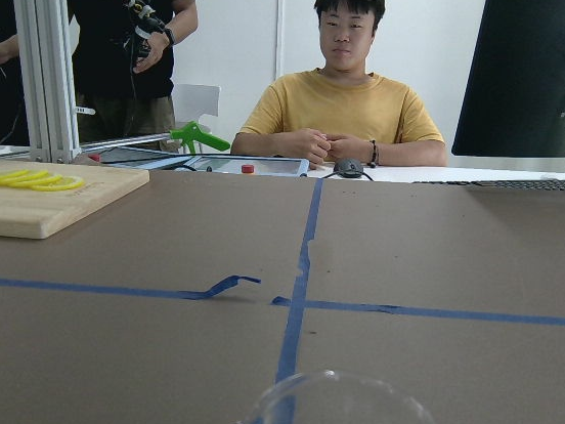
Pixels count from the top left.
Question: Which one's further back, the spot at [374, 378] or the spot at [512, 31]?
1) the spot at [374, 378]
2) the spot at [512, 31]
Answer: 2)

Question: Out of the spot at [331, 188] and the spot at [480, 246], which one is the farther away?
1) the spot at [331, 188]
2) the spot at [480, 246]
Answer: 1)

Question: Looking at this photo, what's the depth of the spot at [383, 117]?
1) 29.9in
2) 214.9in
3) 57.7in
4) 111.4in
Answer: 3)

